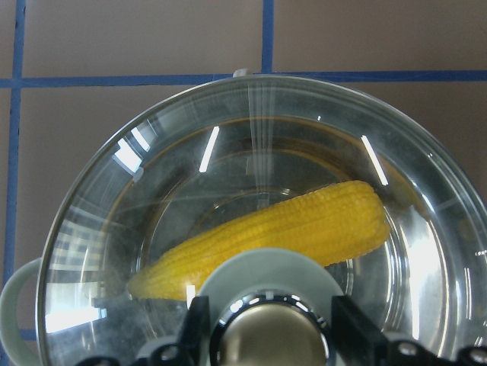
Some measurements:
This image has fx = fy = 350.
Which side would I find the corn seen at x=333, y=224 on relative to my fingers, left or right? Right
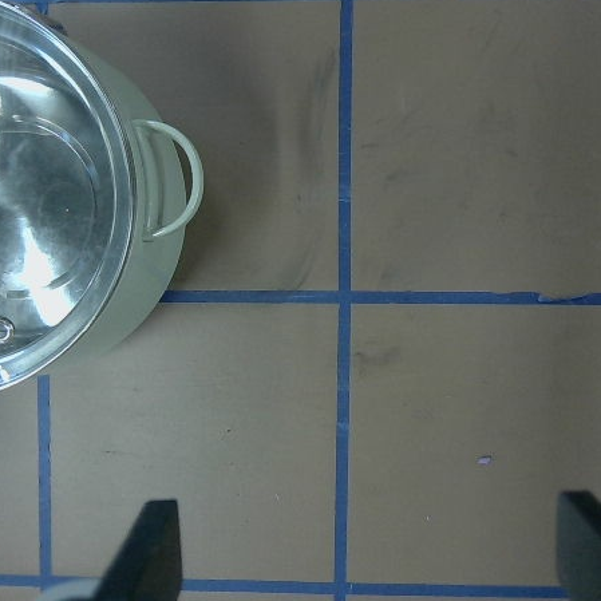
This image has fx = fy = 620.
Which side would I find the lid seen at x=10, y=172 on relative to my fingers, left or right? Left
